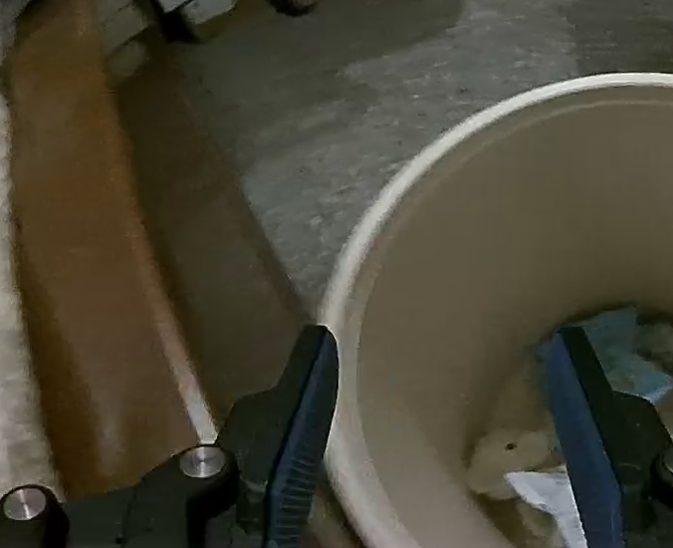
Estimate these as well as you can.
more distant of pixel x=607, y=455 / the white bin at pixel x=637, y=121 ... white bin at pixel x=637, y=121
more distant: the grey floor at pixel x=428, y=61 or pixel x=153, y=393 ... grey floor at pixel x=428, y=61
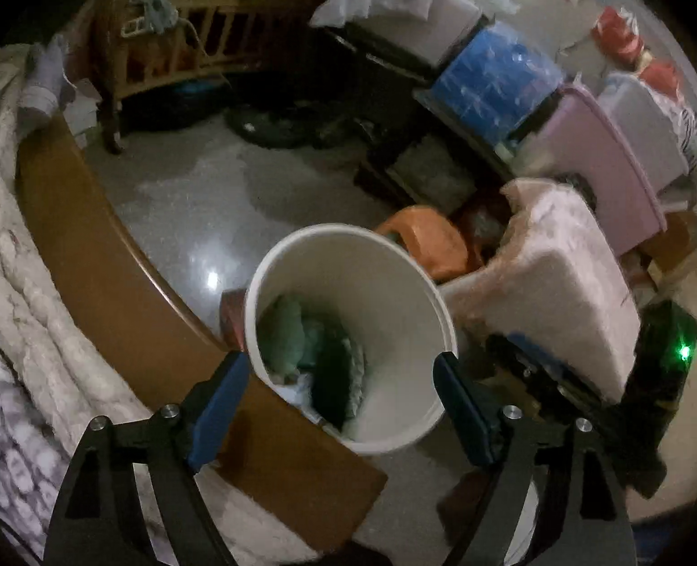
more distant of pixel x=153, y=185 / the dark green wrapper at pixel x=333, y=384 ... pixel x=153, y=185
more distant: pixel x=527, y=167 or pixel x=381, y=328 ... pixel x=527, y=167
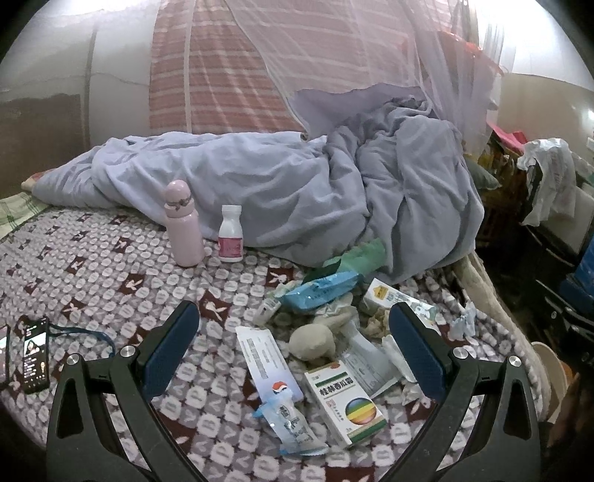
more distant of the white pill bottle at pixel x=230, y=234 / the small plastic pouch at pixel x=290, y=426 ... white pill bottle
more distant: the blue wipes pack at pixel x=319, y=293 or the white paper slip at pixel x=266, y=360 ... blue wipes pack
